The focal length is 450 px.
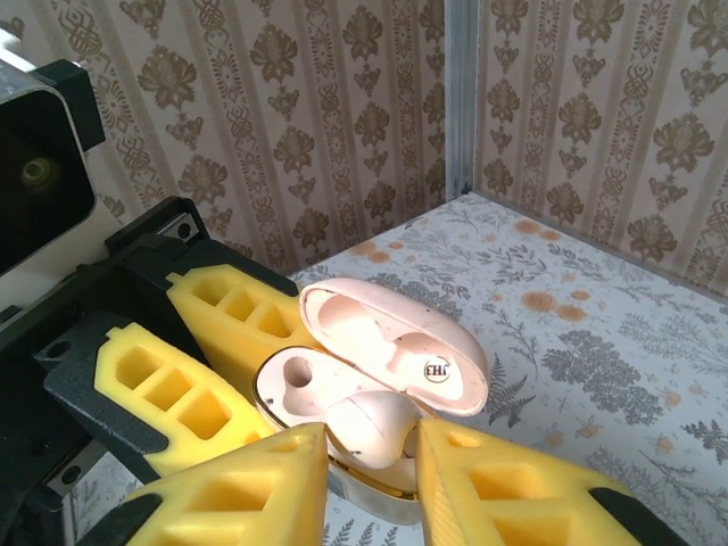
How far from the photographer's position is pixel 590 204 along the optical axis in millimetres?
680

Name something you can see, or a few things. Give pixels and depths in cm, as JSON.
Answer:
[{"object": "earbud", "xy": [370, 427], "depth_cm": 8.3}]

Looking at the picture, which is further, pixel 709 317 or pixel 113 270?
pixel 709 317

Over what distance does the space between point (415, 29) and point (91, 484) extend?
28.88 inches

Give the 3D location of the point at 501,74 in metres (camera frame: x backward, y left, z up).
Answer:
(-0.720, -0.218, 0.323)

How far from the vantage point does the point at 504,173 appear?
80.4 cm

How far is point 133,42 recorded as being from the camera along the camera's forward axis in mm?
501

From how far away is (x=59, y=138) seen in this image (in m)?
0.10

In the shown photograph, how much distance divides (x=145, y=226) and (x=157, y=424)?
8.0 centimetres

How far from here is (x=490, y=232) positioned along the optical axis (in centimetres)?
71.2

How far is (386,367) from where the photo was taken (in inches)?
4.49

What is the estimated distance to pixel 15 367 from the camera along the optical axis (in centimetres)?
11.9

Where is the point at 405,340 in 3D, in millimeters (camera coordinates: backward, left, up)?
(-110, -9, -17)

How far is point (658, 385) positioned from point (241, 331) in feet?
1.56

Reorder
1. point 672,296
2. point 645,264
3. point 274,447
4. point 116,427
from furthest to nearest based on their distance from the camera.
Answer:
1. point 645,264
2. point 672,296
3. point 116,427
4. point 274,447

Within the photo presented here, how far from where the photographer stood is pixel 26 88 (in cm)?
9.5

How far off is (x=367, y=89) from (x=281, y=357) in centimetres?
65.7

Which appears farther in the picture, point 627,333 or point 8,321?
point 627,333
